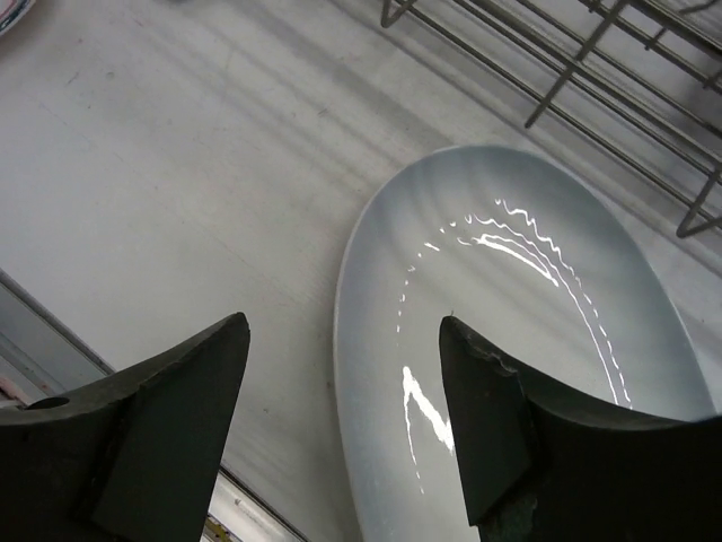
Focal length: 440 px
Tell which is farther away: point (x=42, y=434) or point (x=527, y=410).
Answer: point (x=527, y=410)
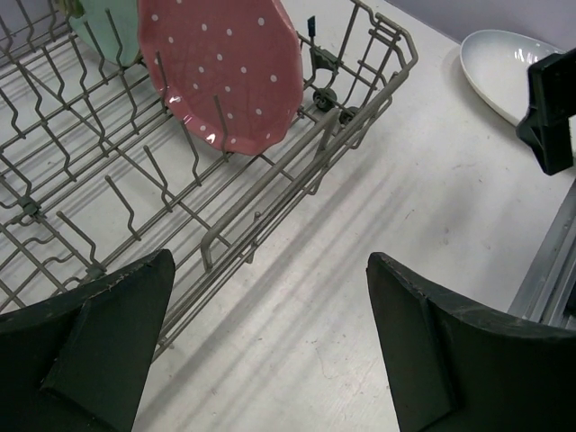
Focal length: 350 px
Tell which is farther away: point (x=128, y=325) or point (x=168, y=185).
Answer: point (x=168, y=185)
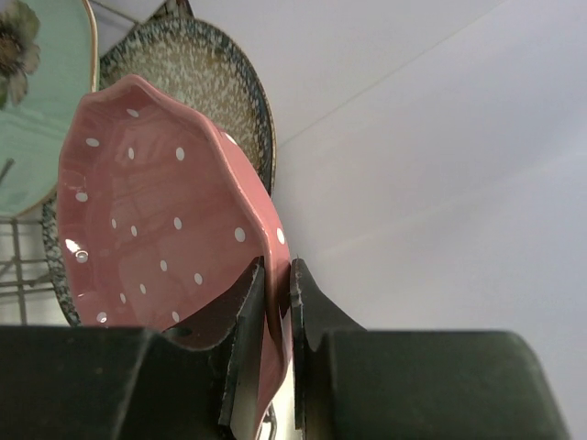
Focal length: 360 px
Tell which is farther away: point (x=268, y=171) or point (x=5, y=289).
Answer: point (x=5, y=289)
